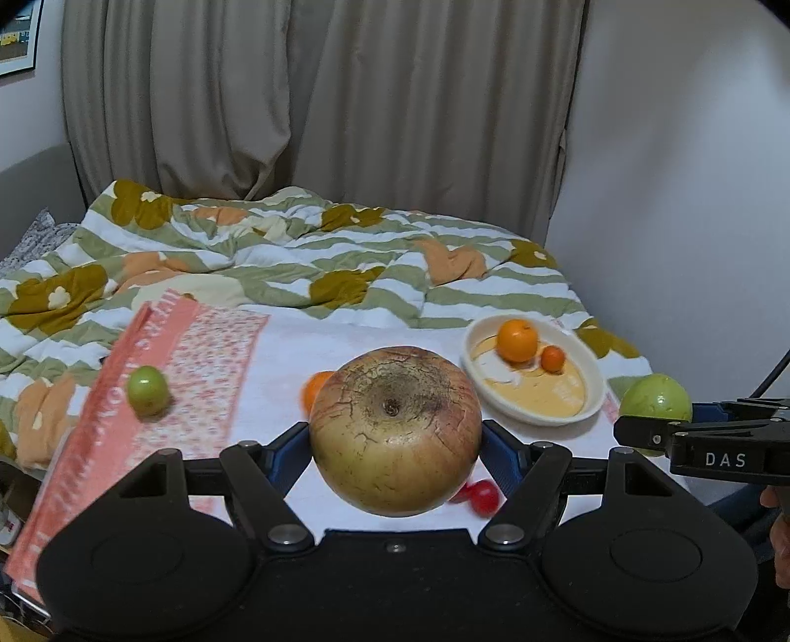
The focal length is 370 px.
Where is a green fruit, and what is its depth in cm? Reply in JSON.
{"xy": [146, 388], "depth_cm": 31.8}
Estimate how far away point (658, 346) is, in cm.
85.1
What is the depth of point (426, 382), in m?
0.136
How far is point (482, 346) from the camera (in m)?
0.490
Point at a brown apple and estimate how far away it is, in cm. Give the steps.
Pixel: (396, 420)
Endpoints: (309, 431), (481, 431)
Size in the image = 481 - 309 = 172 px
Real size ≈ 6.4 cm
Distance = focal length × real size / size in the image = 370 × 6.4 / 172 = 13.8 cm
